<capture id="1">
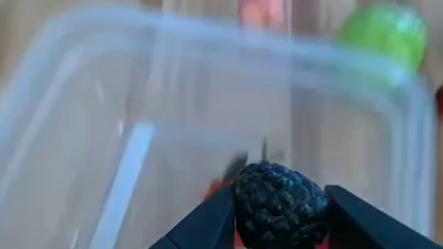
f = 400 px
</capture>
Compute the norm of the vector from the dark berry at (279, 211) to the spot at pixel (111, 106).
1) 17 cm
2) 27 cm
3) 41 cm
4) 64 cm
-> 1
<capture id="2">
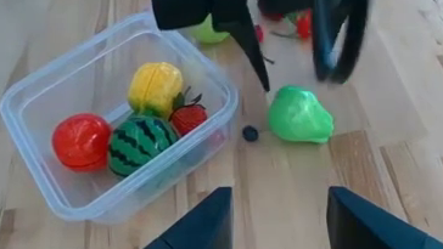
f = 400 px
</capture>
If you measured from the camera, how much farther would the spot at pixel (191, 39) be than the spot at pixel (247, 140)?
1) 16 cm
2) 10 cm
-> 2
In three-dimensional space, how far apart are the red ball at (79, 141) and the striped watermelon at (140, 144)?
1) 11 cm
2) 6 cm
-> 2
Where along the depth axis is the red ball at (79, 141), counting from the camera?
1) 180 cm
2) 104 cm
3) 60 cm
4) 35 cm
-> 4
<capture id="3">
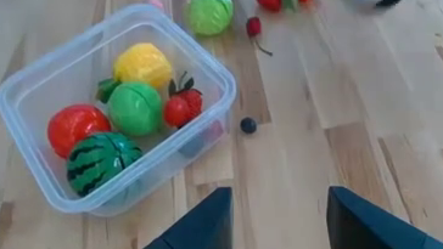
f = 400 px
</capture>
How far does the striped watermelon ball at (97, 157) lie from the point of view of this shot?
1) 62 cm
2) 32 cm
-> 2
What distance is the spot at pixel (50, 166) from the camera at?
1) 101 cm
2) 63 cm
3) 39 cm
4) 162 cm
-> 3
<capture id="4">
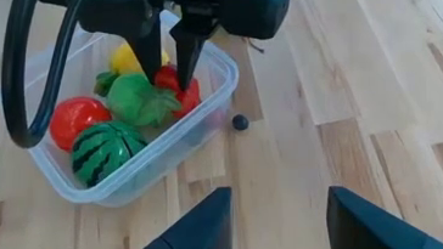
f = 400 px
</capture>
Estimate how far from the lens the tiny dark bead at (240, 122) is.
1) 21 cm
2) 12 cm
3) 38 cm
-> 3
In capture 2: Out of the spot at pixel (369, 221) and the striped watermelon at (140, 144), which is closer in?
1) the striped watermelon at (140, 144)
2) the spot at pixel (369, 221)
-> 2
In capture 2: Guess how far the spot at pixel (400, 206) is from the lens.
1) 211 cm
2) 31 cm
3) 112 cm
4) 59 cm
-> 2
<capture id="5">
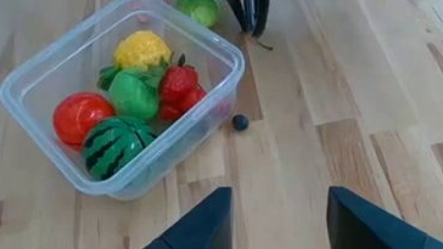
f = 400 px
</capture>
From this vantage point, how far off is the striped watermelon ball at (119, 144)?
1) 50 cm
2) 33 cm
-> 2
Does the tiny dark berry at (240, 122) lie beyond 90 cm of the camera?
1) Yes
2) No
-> 2
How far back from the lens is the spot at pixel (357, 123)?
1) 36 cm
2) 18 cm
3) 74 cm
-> 1
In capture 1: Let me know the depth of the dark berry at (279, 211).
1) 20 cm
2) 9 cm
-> 2
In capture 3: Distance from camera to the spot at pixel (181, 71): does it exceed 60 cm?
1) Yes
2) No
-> 2
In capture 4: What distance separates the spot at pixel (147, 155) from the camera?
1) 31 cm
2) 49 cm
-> 1
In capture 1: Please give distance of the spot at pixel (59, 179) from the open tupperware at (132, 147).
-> 4 cm
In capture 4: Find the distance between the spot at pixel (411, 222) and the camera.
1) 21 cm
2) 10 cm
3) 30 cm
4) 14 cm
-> 3
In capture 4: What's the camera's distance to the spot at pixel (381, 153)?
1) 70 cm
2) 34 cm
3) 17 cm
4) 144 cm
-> 2
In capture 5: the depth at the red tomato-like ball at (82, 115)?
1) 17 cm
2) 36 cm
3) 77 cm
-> 2
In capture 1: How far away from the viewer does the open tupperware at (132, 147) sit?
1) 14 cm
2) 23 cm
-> 2
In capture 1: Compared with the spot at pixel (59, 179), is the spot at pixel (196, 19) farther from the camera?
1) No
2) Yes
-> 2
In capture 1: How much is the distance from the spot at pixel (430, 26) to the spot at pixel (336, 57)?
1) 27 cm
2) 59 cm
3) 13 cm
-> 3
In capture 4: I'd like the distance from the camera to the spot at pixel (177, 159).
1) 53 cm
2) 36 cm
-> 2
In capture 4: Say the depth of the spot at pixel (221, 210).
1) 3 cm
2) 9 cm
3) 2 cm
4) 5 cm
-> 2
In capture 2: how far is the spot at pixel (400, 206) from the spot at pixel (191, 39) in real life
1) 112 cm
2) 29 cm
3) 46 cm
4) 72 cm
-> 2
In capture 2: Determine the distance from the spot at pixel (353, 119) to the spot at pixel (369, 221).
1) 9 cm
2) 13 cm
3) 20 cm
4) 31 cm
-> 4
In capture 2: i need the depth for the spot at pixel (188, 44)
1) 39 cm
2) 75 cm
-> 1
